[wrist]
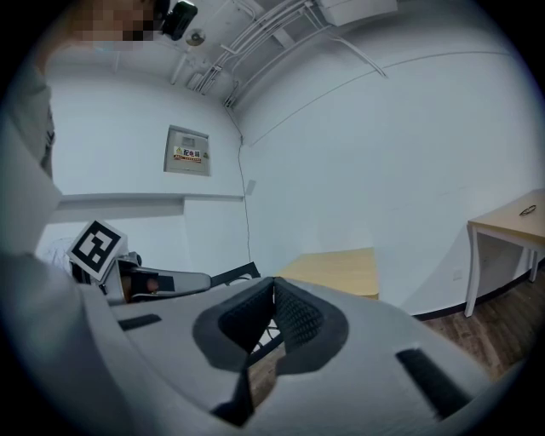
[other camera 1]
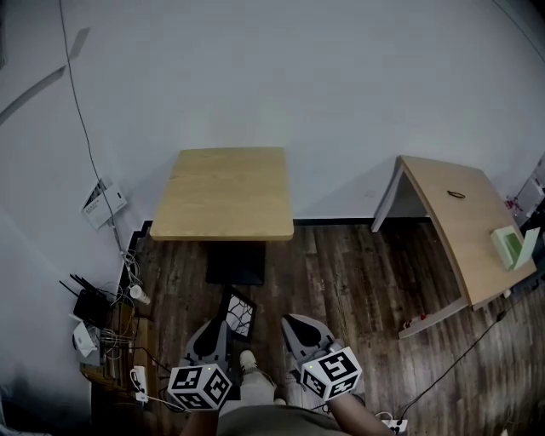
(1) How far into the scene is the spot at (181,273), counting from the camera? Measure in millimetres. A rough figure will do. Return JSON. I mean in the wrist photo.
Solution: {"value_mm": 145}
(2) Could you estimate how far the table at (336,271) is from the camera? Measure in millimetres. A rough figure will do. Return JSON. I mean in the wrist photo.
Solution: {"value_mm": 604}
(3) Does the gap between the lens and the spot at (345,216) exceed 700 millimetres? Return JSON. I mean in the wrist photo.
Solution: {"value": true}
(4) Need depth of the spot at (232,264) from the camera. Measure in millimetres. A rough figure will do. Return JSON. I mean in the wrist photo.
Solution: {"value_mm": 1210}
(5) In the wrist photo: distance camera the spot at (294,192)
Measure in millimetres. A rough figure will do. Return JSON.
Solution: {"value_mm": 1175}
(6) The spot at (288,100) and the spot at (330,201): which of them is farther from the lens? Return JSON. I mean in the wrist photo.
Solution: {"value": "spot at (288,100)"}
